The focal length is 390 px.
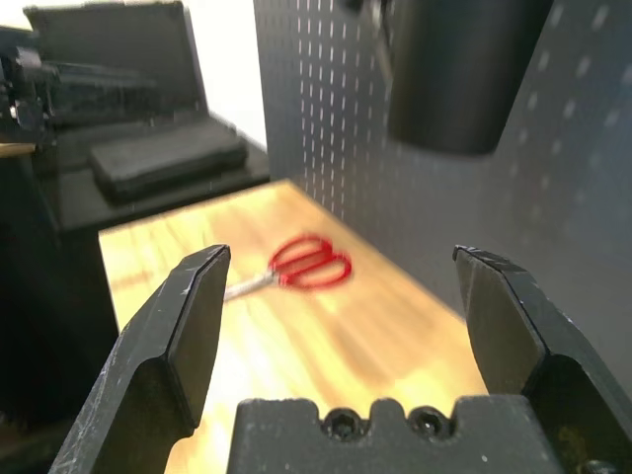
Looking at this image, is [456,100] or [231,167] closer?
[456,100]

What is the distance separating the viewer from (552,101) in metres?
0.240

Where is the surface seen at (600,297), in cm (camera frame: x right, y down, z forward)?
(18.2, 4.0, 24.7)

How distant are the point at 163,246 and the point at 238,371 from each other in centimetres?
22.7

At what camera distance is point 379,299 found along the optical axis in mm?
399

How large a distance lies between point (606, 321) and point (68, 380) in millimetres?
1001

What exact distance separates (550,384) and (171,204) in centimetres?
82.4

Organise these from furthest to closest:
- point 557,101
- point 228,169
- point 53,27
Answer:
point 53,27 > point 228,169 > point 557,101

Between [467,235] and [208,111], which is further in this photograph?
[208,111]

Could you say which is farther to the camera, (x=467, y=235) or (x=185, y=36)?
(x=185, y=36)

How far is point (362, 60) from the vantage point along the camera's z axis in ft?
1.257

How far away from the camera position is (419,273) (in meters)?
0.399

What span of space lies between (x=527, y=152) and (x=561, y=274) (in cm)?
8.6

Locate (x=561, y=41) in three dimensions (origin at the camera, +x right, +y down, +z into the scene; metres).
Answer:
(0.144, -0.112, 0.227)

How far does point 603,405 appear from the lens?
0.216 ft

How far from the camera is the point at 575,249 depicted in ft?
0.829

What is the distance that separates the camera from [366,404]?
0.299 meters

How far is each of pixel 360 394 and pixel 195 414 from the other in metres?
0.241

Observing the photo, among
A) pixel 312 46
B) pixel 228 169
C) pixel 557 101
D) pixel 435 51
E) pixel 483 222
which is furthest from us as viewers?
pixel 228 169

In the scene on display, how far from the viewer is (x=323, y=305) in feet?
1.297

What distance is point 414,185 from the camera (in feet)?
1.213

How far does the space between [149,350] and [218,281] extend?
0.125ft

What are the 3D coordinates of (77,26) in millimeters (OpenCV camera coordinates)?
(-701, -624, 1164)
